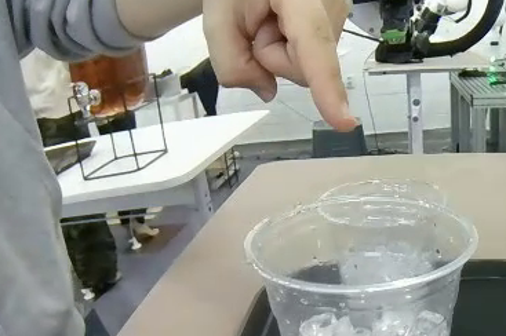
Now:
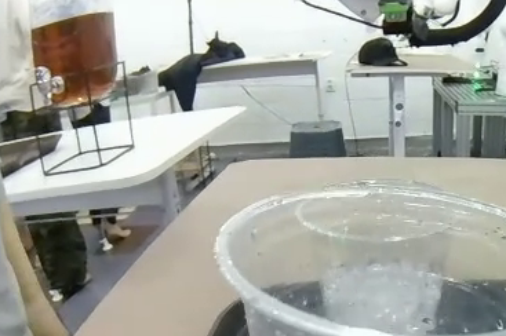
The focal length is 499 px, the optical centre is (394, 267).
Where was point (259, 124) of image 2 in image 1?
[282, 123]
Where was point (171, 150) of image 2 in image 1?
[203, 154]
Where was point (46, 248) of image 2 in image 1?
[78, 249]
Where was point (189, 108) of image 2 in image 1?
[212, 108]
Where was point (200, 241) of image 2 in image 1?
[236, 235]
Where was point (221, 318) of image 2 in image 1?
[258, 295]
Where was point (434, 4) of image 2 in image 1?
[447, 2]
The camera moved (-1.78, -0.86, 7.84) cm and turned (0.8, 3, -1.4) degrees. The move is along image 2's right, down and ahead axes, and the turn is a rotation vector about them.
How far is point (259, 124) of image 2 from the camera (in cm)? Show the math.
Same point in image 1: (282, 123)
Lens distortion: too large to triangulate
Depth by eye ~ 362.4 cm
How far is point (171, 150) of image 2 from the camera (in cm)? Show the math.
Same point in image 1: (203, 154)
Lens distortion: too large to triangulate
Depth by eye ~ 79.3 cm
